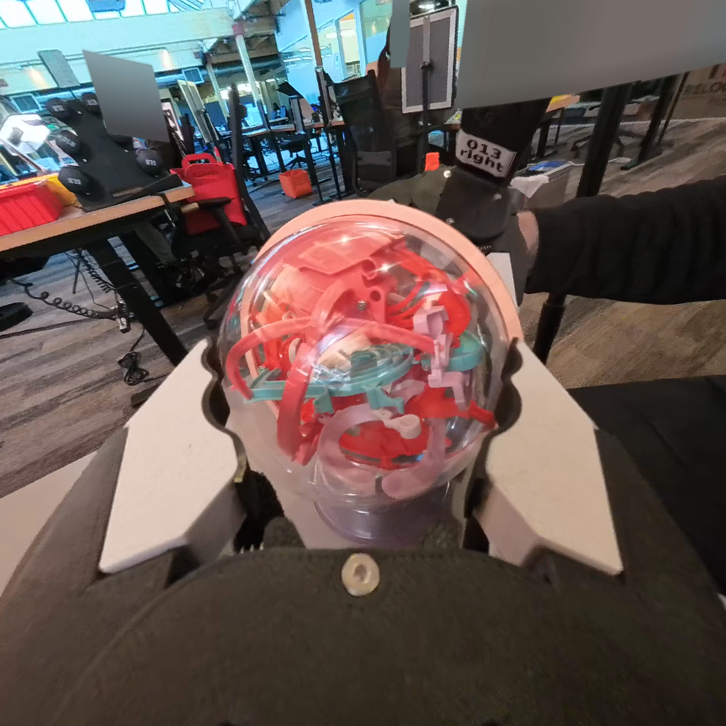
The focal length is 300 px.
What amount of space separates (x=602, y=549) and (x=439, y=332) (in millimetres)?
86

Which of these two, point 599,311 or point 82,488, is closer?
point 82,488

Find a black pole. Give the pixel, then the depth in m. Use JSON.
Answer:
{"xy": [589, 157], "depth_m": 0.381}

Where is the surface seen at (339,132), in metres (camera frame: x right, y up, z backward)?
(-0.249, 2.432, -3.209)

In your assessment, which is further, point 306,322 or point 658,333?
point 658,333

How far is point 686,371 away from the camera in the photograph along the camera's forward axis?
42.46 inches

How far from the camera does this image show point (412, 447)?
0.444 ft

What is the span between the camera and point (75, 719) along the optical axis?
36 mm

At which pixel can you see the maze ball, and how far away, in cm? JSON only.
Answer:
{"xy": [361, 353], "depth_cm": 12.4}

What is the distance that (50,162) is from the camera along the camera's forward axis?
2329 mm

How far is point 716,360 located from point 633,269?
4.251 feet

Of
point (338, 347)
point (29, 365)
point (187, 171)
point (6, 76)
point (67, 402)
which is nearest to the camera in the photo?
point (338, 347)

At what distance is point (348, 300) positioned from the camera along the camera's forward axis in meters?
0.126

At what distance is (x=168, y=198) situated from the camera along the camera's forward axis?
41.86 inches

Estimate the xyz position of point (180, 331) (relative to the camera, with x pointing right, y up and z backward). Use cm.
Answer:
(-113.9, 19.7, -190.5)

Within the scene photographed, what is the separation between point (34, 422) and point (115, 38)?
6.735 m

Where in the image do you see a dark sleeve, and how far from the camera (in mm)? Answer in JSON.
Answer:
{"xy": [628, 243], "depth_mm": 282}

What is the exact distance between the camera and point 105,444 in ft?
0.251

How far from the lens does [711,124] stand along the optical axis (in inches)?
133.75

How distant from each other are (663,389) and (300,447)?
1.483 feet
